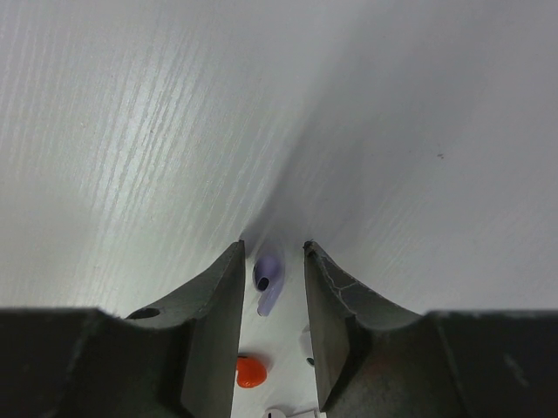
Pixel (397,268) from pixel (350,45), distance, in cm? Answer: Measured in 3D, the distance from pixel (397,268) to pixel (350,45) is 9.6 centimetres.
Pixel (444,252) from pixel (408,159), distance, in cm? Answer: Measured in 3D, the distance from pixel (444,252) to pixel (408,159) is 4.7 centimetres.
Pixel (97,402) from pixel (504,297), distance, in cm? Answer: Measured in 3D, the distance from pixel (97,402) to pixel (504,297) is 17.8 centimetres.
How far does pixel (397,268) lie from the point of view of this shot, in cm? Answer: The z-distance from the camera to pixel (397,268) is 15.4 centimetres.
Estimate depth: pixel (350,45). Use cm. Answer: The distance between the lens and pixel (350,45) is 12.1 centimetres.
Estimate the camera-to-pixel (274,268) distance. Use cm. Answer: From where the picture was taken, pixel (274,268) is about 15.4 centimetres away.
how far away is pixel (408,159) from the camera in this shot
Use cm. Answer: From the viewpoint of this photo, pixel (408,159) is 13.5 centimetres away.
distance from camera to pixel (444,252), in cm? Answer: In camera coordinates, pixel (444,252) has a depth of 15.0 centimetres.
